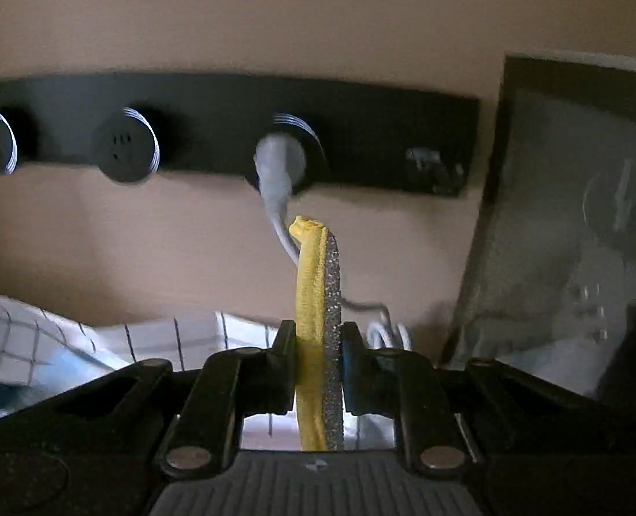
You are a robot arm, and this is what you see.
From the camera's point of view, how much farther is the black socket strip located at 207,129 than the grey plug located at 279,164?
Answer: 1.5 inches
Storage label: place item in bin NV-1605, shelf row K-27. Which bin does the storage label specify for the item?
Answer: The storage label specifies bin NV-1605.
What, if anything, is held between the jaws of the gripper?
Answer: The gripper is holding a thin, upright object that is yellow on one side and speckled grey on the other.
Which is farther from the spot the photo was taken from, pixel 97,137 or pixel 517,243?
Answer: pixel 97,137
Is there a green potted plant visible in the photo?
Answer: No, there is no green potted plant visible in the photo.
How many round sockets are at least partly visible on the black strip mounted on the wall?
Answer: Three round sockets are at least partly visible on the strip.
